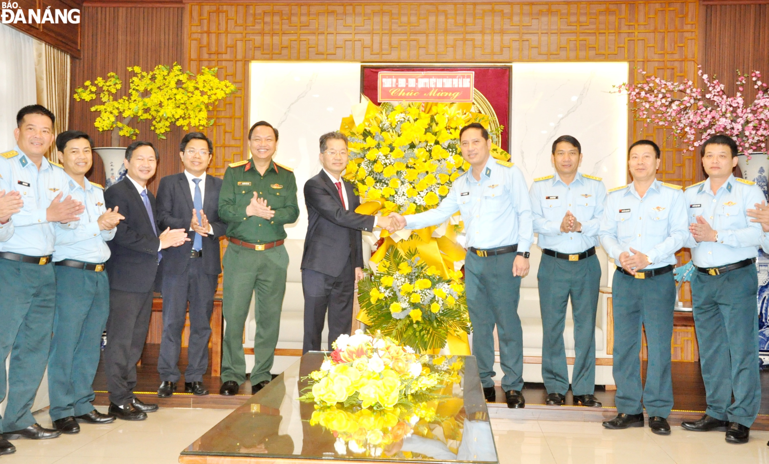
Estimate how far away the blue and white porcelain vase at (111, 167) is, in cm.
546.9
